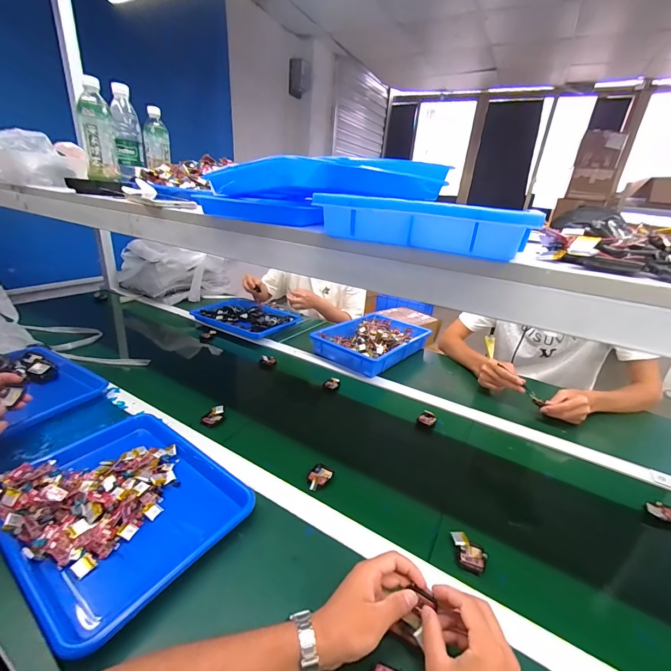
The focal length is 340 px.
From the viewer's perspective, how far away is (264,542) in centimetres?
45.9

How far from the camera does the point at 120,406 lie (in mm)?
716

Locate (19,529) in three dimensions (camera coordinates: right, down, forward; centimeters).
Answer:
(-40.3, 24.7, 43.1)

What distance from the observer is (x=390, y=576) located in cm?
39.0

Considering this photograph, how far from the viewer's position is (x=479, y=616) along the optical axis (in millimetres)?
320

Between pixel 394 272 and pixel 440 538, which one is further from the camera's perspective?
pixel 440 538

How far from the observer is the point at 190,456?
0.600 metres

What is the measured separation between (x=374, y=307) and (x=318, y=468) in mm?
2269

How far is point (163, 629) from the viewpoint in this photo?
1.207 feet

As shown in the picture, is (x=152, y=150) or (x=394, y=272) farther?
(x=152, y=150)

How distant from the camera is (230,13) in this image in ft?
5.989

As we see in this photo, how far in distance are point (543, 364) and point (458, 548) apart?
73.9 centimetres

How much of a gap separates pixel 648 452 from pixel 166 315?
58.45 inches

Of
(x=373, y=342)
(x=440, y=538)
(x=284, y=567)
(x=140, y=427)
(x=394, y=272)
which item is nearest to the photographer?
(x=394, y=272)

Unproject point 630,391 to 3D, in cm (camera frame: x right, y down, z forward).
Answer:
(72.1, 13.8, 82.5)

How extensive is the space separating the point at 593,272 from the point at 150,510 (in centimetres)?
60.8

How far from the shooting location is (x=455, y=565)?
18.61 inches

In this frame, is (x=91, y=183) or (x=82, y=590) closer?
(x=82, y=590)

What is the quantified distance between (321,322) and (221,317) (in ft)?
1.167

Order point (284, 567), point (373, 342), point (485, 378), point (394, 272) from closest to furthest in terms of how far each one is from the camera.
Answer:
1. point (394, 272)
2. point (284, 567)
3. point (485, 378)
4. point (373, 342)

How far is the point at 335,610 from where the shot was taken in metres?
0.347

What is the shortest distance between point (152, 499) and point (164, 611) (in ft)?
0.530

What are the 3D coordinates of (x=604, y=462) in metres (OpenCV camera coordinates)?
(0.553, 0.262, 0.695)
